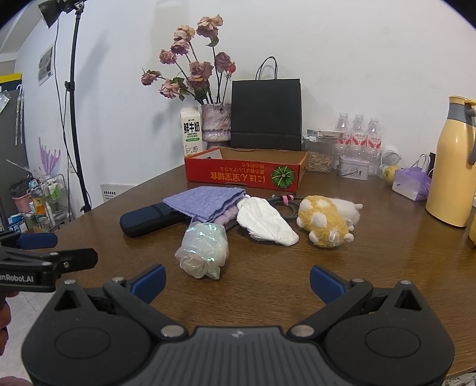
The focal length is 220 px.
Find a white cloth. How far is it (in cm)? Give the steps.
Position in the image: (265, 221)
Edges: (240, 199), (286, 246)
Size in the image = √((286 − 240)² + (246 − 199)²) = 66 px
True size ≈ 10.5 cm
Distance from the camera = focal length × true size / size in the image = 220 × 10.5 / 66 = 35.0 cm
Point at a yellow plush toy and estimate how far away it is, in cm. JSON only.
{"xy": [324, 221], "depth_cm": 28.4}
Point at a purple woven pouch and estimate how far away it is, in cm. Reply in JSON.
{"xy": [205, 200], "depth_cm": 36.1}
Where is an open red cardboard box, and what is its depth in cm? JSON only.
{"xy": [244, 174], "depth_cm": 55.5}
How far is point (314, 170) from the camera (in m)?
0.726
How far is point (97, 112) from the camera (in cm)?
104.0
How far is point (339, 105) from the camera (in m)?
0.693
